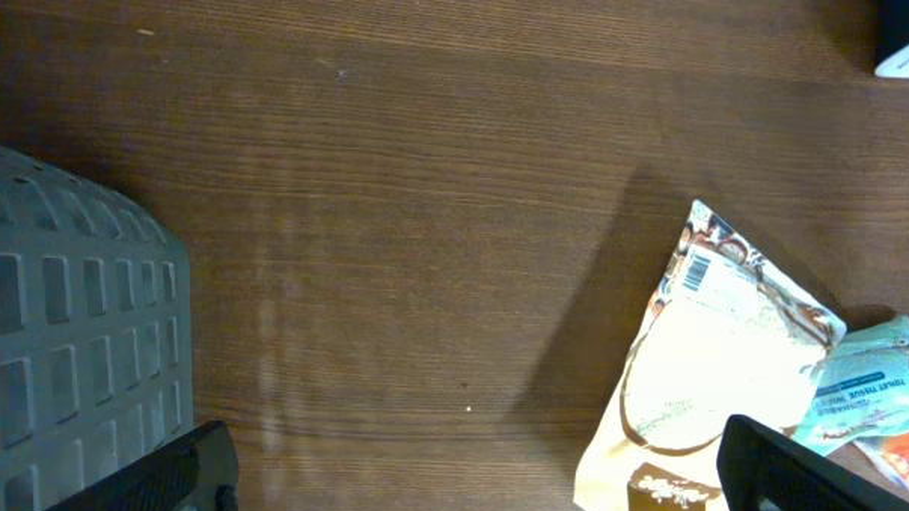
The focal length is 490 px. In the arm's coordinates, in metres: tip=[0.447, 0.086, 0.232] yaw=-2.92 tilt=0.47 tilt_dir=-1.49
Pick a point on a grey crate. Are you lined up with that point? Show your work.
Grey crate: at (92, 263)
Where the gripper would land: (455, 323)
Offset right in the picture ≈ -0.163 m
Offset up in the picture ≈ 0.038 m
Picture right, in the arm's axes = (cos(yaw), sin(yaw)) = (cos(-2.92), sin(-2.92)) = (-0.976, -0.220)
Picture up, in the arm's axes = (-sin(yaw), cos(yaw)) = (0.220, -0.976)
Move = offset right × picture right + offset up × picture up = -0.163 × (-0.976, -0.220) + 0.038 × (0.220, -0.976) = (0.167, -0.001) m
Target = tip + move = (0.447, 0.086) + (0.167, -0.001) = (0.614, 0.085) m
Distance to move = √(0.167² + (-0.001)²) = 0.167 m
Lined up (within 0.02 m)? 0.167 ≥ 0.02, so no
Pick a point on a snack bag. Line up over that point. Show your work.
Snack bag: at (739, 336)
Where the gripper would land: (455, 323)
Offset right in the picture ≈ 0.183 m
Offset up in the picture ≈ -0.005 m
Picture right, in the arm's axes = (cos(yaw), sin(yaw)) = (cos(-2.92), sin(-2.92)) = (-0.976, -0.220)
Picture up, in the arm's axes = (-sin(yaw), cos(yaw)) = (0.220, -0.976)
Move = offset right × picture right + offset up × picture up = 0.183 × (-0.976, -0.220) + (-0.005) × (0.220, -0.976) = (-0.180, -0.035) m
Target = tip + move = (0.447, 0.086) + (-0.180, -0.035) = (0.267, 0.051) m
Distance to move = √((-0.180)² + (-0.035)²) = 0.183 m
Lined up already (within 0.02 m)? 0.183 ≥ 0.02, so no
